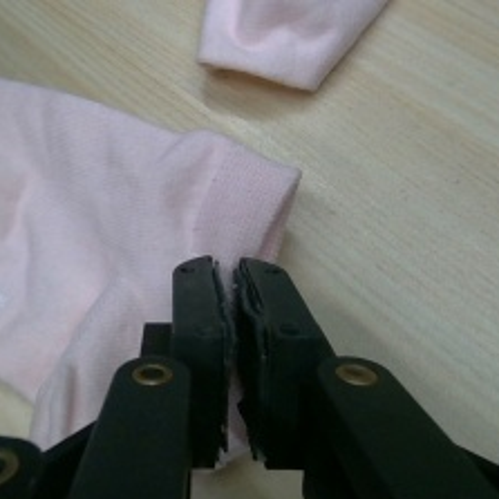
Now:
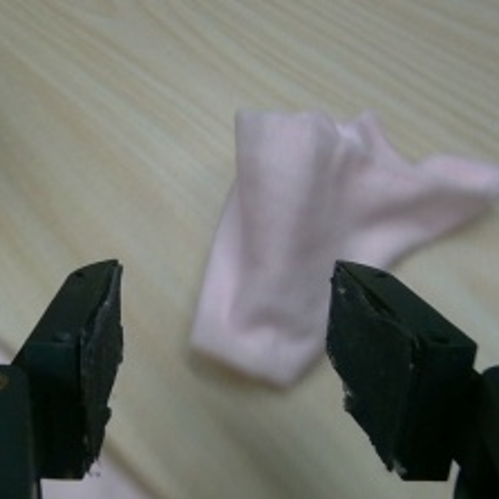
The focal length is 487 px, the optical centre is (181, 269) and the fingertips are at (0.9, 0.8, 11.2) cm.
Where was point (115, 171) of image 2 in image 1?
out of view
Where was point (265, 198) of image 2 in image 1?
out of view
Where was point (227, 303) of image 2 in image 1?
[233, 13]
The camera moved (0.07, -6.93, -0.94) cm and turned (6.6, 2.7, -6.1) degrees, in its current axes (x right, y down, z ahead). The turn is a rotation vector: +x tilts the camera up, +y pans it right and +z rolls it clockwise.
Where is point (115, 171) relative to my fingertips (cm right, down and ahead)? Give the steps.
In image 1: out of view, so can't triangulate
Depth ≈ 19.7 cm
Right of the camera = (x - centre x) · depth / focal length = (115 - 181) · 19.7 / 487 = -2.7 cm
Down from the camera = (y - centre y) · depth / focal length = (171 - 269) · 19.7 / 487 = -4.0 cm
From the fingertips = (right, down, depth) - fingertips = (-2.7, -4.0, 19.7) - (0.9, 0.8, 11.2) = (-3.6, -4.8, 8.5) cm
Between the fingers? no
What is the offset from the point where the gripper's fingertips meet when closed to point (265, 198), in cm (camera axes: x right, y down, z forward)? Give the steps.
In image 1: out of view, so can't triangulate
Depth ≈ 16.1 cm
Right of the camera = (x - centre x) · depth / focal length = (265 - 181) · 16.1 / 487 = 2.8 cm
Down from the camera = (y - centre y) · depth / focal length = (198 - 269) · 16.1 / 487 = -2.3 cm
From the fingertips = (right, down, depth) - fingertips = (2.8, -2.3, 16.1) - (0.9, 0.8, 11.2) = (1.9, -3.1, 4.9) cm
Between the fingers? no
